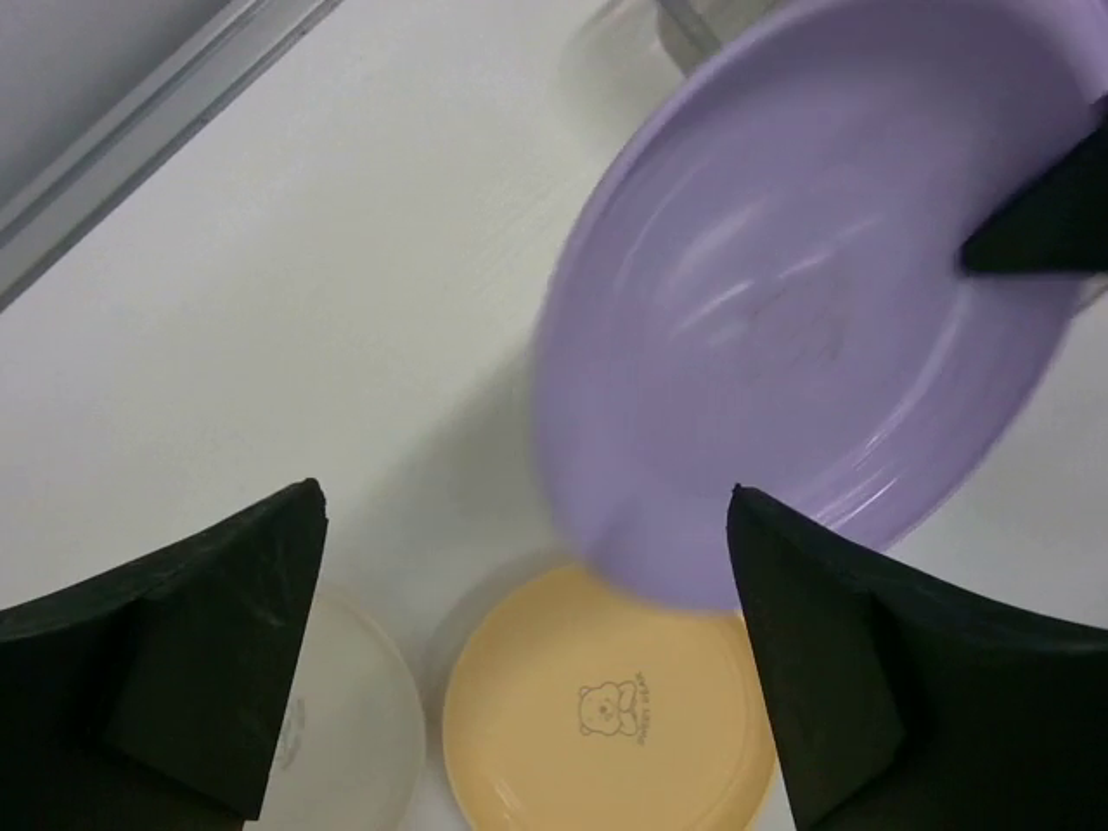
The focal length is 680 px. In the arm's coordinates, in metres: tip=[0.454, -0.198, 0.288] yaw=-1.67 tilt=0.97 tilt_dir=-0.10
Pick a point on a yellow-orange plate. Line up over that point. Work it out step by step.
Yellow-orange plate: at (606, 710)
Where the gripper would land: (544, 487)
Error right in the image: about 0.038 m
Error up in the image: about -0.137 m
Image right, in the arm's axes = (cos(yaw), sin(yaw)) = (cos(-1.67), sin(-1.67)) = (-0.099, -0.995)
Image up, in the arm's axes = (-sin(yaw), cos(yaw)) = (0.995, -0.099)
Move = error right * image right + error up * image up = 0.038 * (-0.099, -0.995) + (-0.137) * (0.995, -0.099) = (-0.140, -0.024) m
Goal = tip + move = (0.454, -0.198) + (-0.140, -0.024) = (0.314, -0.222) m
Distance to move = sqrt((-0.140)^2 + (-0.024)^2) = 0.142 m
Lined up before the move (within 0.02 m)? 0.142 >= 0.02, so no
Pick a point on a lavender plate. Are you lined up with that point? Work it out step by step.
Lavender plate: at (764, 321)
Where the gripper would land: (544, 487)
Error right in the image: about 0.075 m
Error up in the image: about 0.056 m
Image right, in the arm's axes = (cos(yaw), sin(yaw)) = (cos(-1.67), sin(-1.67)) = (-0.099, -0.995)
Image up, in the arm's axes = (-sin(yaw), cos(yaw)) = (0.995, -0.099)
Move = error right * image right + error up * image up = 0.075 * (-0.099, -0.995) + 0.056 * (0.995, -0.099) = (0.048, -0.080) m
Goal = tip + move = (0.454, -0.198) + (0.048, -0.080) = (0.502, -0.278) m
Distance to move = sqrt(0.048^2 + (-0.080)^2) = 0.093 m
Lined up (within 0.02 m)? 0.093 >= 0.02, so no
